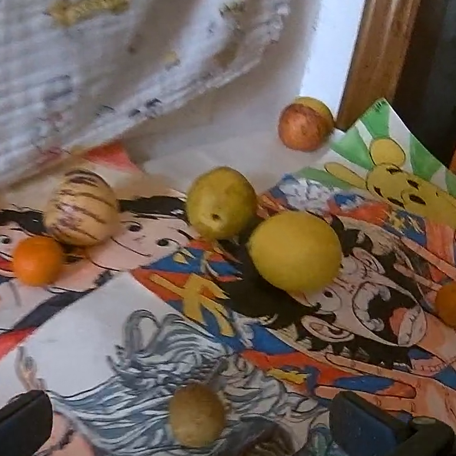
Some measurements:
**Of the pale yellow fruit located at (293, 248) and the striped round fruit located at (81, 213), how many sit further right in the photo than the striped round fruit located at (81, 213): one or none?**
one

**Suppose the small orange fruit located at (38, 255) gets flicked horizontally so it leaves the picture as soon as possible. Does it go right or left?**
left

**Would you advise leaving a smaller empty area for the pale yellow fruit located at (293, 248) than for the small orange fruit located at (38, 255) on a desk?**
no

**If the photo were rotated a quarter turn counterclockwise, would the striped round fruit located at (81, 213) end up nearer the bottom or top?**
bottom

**Drag the small orange fruit located at (38, 255) horizontally toward the nearest side edge of the frame. Which of its sides is at the front, left or right?**
left

**If a gripper carried one of them right in front of its camera, which would leave less of the scene visible, the small orange fruit located at (38, 255) or the pale yellow fruit located at (293, 248)?**
the pale yellow fruit

